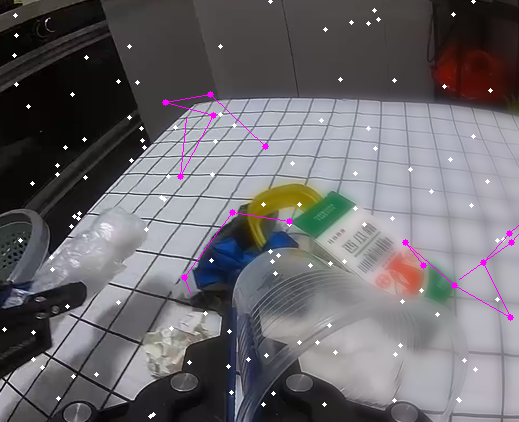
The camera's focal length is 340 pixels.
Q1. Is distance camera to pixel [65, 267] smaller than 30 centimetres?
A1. Yes

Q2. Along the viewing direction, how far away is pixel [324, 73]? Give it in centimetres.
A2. 118.9 centimetres

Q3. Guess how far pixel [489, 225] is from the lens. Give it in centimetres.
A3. 27.2 centimetres

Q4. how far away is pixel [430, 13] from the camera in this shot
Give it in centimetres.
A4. 89.5 centimetres

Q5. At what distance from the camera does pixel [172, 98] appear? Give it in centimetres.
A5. 109.2 centimetres

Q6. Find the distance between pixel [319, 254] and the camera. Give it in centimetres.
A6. 23.2 centimetres

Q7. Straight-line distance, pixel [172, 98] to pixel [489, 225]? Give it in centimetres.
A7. 105.3 centimetres

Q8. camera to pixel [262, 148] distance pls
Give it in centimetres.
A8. 45.7 centimetres

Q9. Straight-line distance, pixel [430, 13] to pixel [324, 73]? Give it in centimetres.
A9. 47.5 centimetres

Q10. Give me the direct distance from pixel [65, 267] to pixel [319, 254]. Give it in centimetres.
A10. 17.8 centimetres

